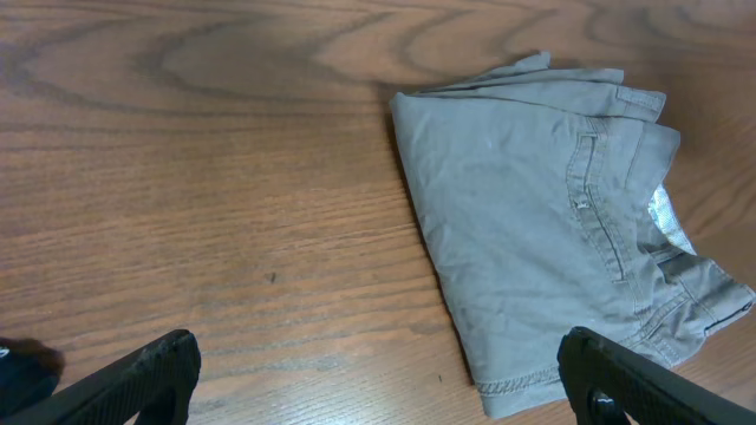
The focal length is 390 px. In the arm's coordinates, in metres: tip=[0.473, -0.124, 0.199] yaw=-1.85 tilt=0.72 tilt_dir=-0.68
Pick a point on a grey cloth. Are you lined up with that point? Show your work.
Grey cloth: pixel (536, 151)
Where the gripper would land if it went straight down: (289, 309)
Error right in the image ≈ 0.216 m
Error up in the image ≈ 0.142 m
Image right, in the arm's axes = (cos(yaw), sin(yaw)) = (cos(-1.85), sin(-1.85)) = (-0.276, -0.961)
Image up, in the arm's axes = (-sin(yaw), cos(yaw)) = (0.961, -0.276)
Move = error right · image right + error up · image up = 0.216 · (-0.276, -0.961) + 0.142 · (0.961, -0.276) = (0.077, -0.247) m
Goal = tip + move = (0.473, -0.124) + (0.077, -0.247) = (0.550, -0.371) m
Distance to move = √(0.077² + (-0.247)²) = 0.259 m
Lined up (within 0.02 m)? 0.259 ≥ 0.02, so no
